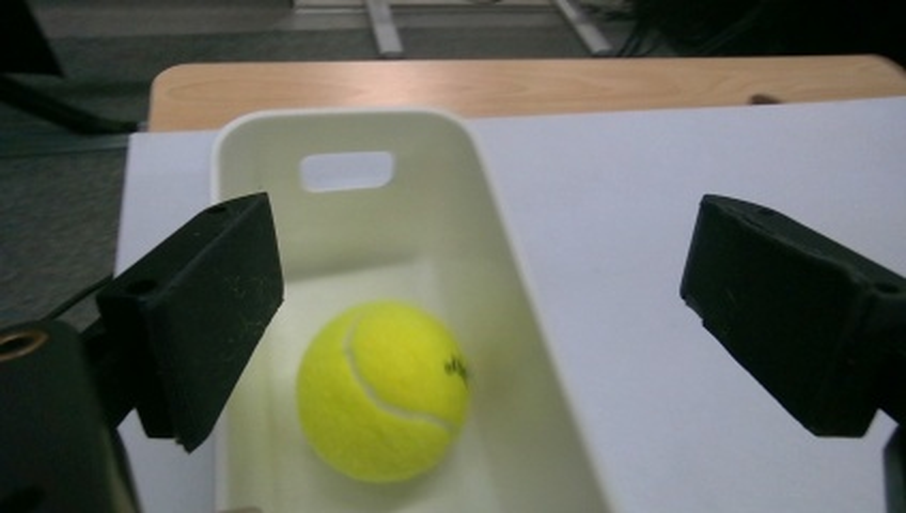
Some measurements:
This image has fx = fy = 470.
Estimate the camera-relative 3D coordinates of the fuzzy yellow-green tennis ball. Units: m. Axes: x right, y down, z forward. (-0.025, 0.045, 0.159)
